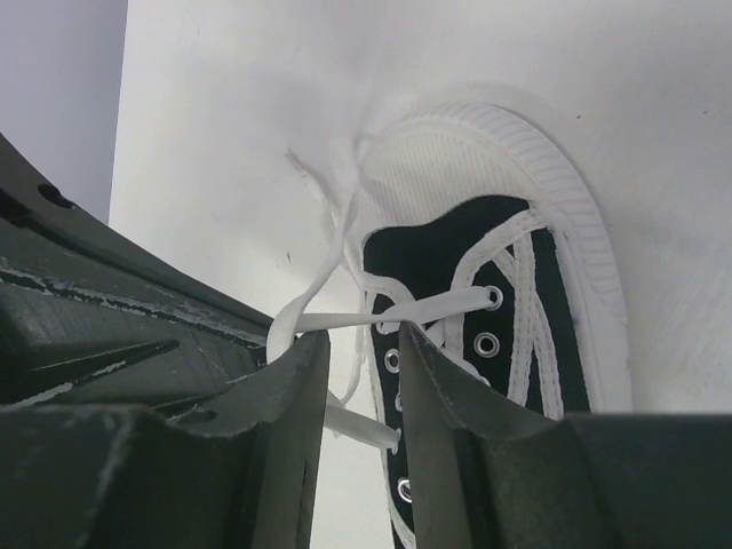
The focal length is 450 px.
which farther the spot at pixel (145, 378) or the spot at pixel (715, 176): the spot at pixel (715, 176)
the spot at pixel (349, 183) depth estimate: 9.7 inches
the spot at pixel (324, 188) depth value: 10.3 inches
camera range to the spot at pixel (523, 300): 5.7 inches
range the spot at pixel (570, 309) to the spot at pixel (349, 183): 5.6 inches
distance camera to the spot at pixel (366, 33): 9.1 inches
3D distance between the spot at pixel (324, 188) and the spot at pixel (715, 176): 7.2 inches
estimated depth of the spot at pixel (570, 309): 5.6 inches
